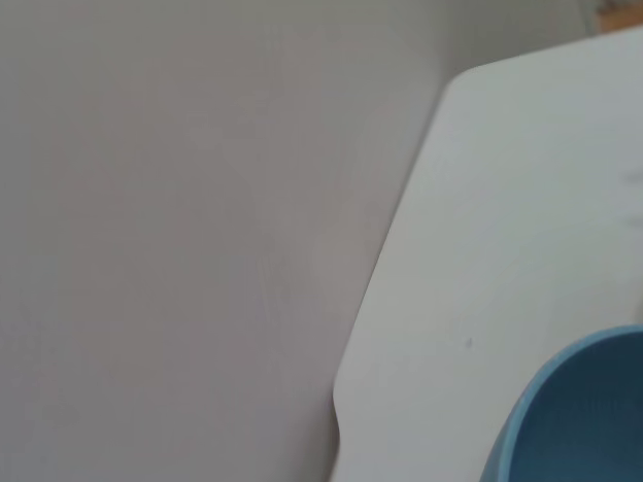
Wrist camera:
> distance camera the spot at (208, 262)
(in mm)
372 millimetres
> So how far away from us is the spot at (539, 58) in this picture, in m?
0.630 metres
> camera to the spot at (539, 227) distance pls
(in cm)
47.0 centimetres
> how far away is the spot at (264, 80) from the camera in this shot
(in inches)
16.5 inches
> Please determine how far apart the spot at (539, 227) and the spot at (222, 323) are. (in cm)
24.7 centimetres
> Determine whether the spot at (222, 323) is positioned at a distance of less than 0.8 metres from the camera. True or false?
True
